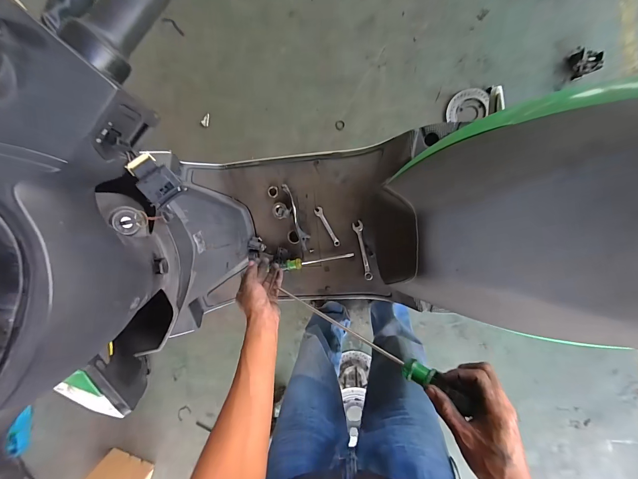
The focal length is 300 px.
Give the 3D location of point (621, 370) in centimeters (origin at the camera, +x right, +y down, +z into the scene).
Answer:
(121.8, 52.7, 119.6)

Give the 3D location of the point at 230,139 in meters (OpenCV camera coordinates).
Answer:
(-0.384, -0.435, 1.297)

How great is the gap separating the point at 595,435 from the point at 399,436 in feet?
4.456

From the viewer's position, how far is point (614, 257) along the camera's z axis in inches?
15.64

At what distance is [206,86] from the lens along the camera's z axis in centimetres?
120.6

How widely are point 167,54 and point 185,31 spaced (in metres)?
0.115

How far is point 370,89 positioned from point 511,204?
925 mm

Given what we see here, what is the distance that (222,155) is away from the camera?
1310 millimetres

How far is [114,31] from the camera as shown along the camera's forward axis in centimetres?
22.1

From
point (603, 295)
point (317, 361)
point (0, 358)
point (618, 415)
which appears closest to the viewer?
point (0, 358)

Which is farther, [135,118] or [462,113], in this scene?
[462,113]

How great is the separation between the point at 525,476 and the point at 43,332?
48.7 cm

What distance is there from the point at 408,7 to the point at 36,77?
51.50 inches

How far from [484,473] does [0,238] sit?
19.68 inches

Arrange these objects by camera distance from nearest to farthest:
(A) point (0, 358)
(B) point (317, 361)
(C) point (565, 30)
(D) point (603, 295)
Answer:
(A) point (0, 358) → (D) point (603, 295) → (B) point (317, 361) → (C) point (565, 30)

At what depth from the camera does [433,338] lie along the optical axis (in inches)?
49.92

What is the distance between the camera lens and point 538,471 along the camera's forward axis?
4.300 feet

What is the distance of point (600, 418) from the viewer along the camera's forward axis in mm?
1244

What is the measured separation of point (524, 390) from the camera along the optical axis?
1259 millimetres

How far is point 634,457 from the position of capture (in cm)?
125.0

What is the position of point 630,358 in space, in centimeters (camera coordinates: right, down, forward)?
(123.4, 47.0, 117.8)

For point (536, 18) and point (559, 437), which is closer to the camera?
point (536, 18)

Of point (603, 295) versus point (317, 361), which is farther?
point (317, 361)
